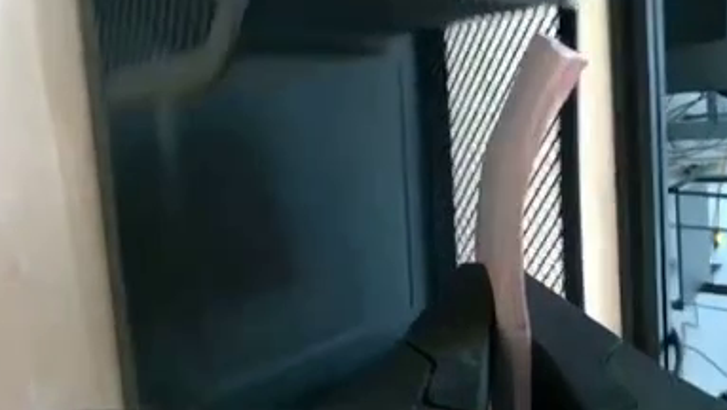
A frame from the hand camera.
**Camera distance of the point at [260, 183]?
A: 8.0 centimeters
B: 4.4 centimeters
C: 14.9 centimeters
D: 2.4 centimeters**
C

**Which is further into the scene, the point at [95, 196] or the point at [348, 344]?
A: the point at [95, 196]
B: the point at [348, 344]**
B

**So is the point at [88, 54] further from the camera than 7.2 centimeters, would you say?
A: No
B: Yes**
B

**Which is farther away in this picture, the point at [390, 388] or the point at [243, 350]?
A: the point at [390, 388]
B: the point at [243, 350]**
B

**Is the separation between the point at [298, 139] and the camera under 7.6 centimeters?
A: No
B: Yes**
A

